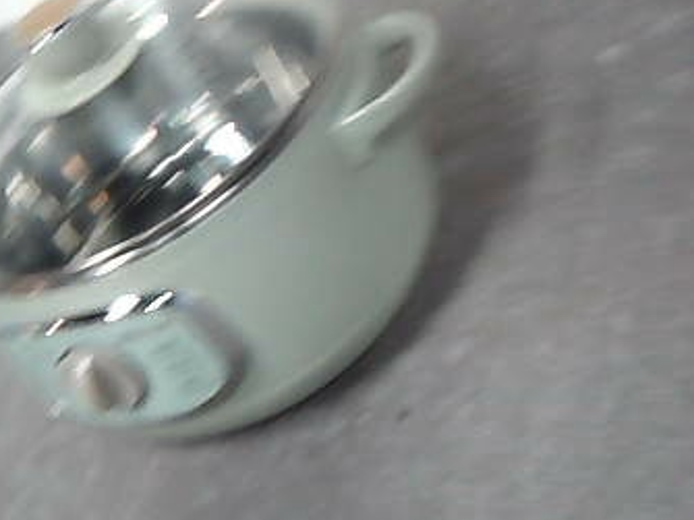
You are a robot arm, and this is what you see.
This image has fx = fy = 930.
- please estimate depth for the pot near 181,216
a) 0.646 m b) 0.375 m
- b)
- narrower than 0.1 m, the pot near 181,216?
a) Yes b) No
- b)
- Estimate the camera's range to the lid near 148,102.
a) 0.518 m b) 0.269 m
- a)
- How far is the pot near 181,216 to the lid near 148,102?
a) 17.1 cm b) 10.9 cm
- a)
